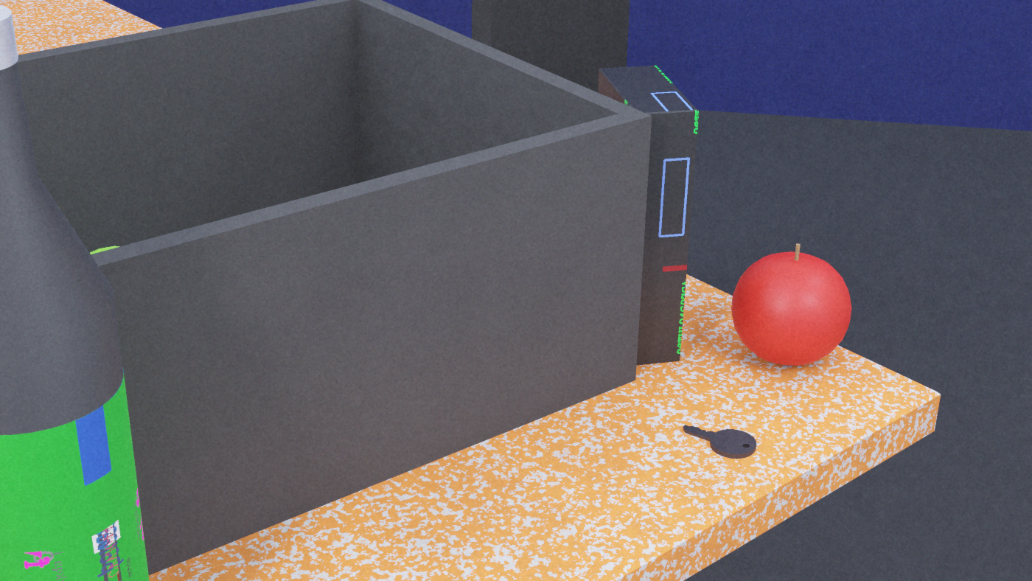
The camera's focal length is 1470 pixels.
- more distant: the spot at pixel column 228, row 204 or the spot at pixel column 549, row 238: the spot at pixel column 228, row 204
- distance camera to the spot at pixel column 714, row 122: 342.2 cm
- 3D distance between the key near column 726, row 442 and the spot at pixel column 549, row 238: 15.4 cm
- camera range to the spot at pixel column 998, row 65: 334.8 cm
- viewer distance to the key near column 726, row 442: 82.7 cm
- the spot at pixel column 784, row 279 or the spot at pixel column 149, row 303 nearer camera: the spot at pixel column 149, row 303
